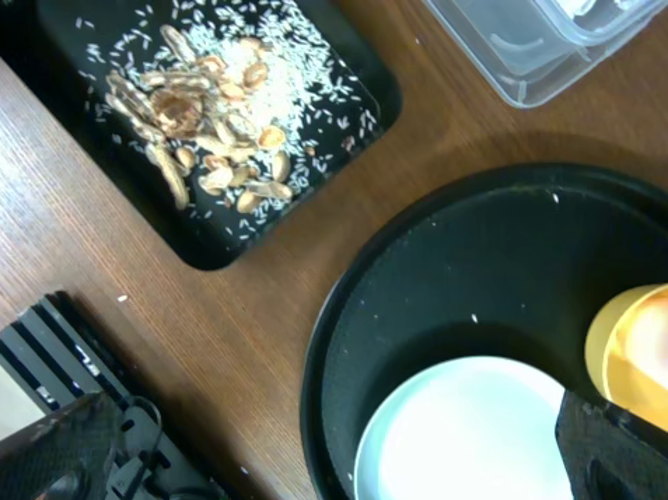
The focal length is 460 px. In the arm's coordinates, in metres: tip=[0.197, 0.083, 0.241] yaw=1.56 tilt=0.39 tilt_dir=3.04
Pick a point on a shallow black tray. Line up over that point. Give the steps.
Shallow black tray: at (195, 230)
Where the gripper would land: (327, 275)
Gap right in the picture ~ -0.099 m
Gap up in the picture ~ 0.034 m
Picture right, in the arm's axes = (cos(yaw), sin(yaw)) = (cos(1.56), sin(1.56)) = (0.011, 1.000)
Picture up, in the arm's axes = (-sin(yaw), cos(yaw)) = (-1.000, 0.011)
Move = gap right * picture right + gap up * picture up = -0.099 * (0.011, 1.000) + 0.034 * (-1.000, 0.011) = (-0.035, -0.099) m
Goal = tip + move = (0.197, 0.083) + (-0.035, -0.099) = (0.162, -0.016) m
Length of the move = sqrt((-0.035)**2 + (-0.099)**2) = 0.105 m
Lined up already (within 0.02 m)? 0.105 >= 0.02, so no
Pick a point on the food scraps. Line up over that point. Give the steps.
Food scraps: at (207, 119)
Where the gripper would land: (327, 275)
Gap right in the picture ~ -0.088 m
Gap up in the picture ~ 0.115 m
Picture right, in the arm's axes = (cos(yaw), sin(yaw)) = (cos(1.56), sin(1.56)) = (0.011, 1.000)
Picture up, in the arm's axes = (-sin(yaw), cos(yaw)) = (-1.000, 0.011)
Move = gap right * picture right + gap up * picture up = -0.088 * (0.011, 1.000) + 0.115 * (-1.000, 0.011) = (-0.116, -0.087) m
Goal = tip + move = (0.197, 0.083) + (-0.116, -0.087) = (0.081, -0.004) m
Length of the move = sqrt((-0.116)**2 + (-0.087)**2) = 0.145 m
Lined up already (within 0.02 m)? 0.145 >= 0.02, so no
